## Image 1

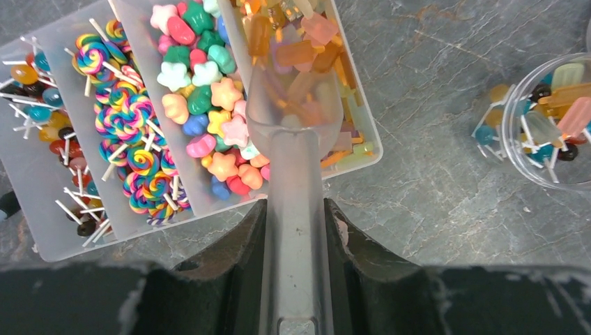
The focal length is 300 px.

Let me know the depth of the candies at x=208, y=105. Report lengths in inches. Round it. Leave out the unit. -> 9
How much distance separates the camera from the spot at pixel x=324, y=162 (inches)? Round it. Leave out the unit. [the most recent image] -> 9
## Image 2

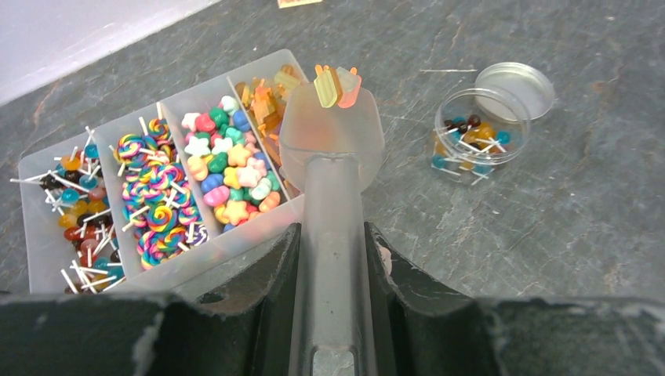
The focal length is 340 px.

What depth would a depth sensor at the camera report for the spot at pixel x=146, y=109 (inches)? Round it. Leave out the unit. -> 13
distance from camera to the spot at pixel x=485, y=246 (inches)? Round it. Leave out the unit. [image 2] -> 12
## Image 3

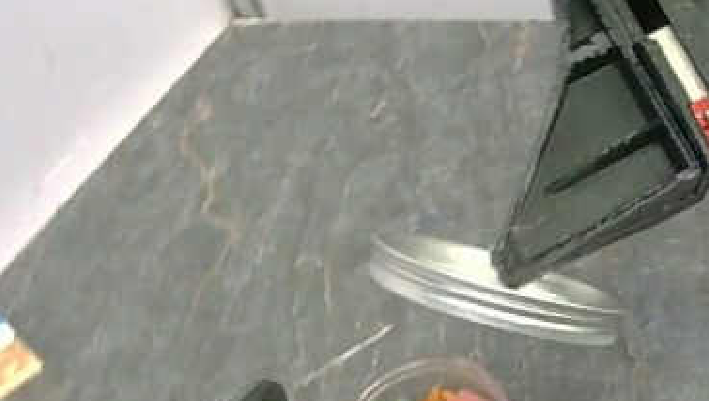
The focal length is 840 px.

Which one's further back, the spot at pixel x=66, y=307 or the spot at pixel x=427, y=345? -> spot at pixel x=66, y=307
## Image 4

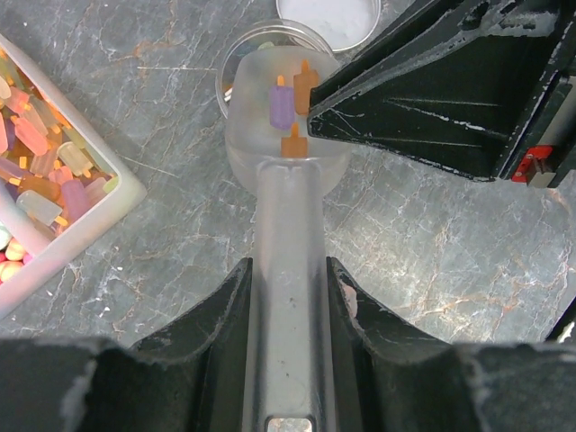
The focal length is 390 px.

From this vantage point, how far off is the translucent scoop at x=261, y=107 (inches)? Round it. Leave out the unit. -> 7
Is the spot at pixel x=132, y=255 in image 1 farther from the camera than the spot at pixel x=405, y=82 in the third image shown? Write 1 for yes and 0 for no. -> 0
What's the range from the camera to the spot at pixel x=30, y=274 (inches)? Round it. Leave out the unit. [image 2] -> 11
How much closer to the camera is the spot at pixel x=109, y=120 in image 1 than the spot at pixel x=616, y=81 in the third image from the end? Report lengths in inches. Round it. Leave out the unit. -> 6
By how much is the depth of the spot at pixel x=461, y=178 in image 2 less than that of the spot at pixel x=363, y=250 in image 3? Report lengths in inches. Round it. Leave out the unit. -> 9
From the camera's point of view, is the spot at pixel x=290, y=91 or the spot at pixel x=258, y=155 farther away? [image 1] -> spot at pixel x=258, y=155
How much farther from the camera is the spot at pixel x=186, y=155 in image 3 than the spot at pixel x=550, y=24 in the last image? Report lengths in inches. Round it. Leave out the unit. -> 25
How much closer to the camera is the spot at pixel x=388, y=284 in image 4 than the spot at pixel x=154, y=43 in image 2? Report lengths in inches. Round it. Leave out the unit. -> 6
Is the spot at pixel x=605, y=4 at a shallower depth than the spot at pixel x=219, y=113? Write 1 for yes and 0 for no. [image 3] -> 1
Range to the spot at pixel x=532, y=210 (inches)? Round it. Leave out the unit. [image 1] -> 10
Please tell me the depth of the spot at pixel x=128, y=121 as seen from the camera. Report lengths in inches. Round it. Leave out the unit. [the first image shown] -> 9
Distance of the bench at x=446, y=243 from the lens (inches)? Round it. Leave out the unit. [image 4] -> 12
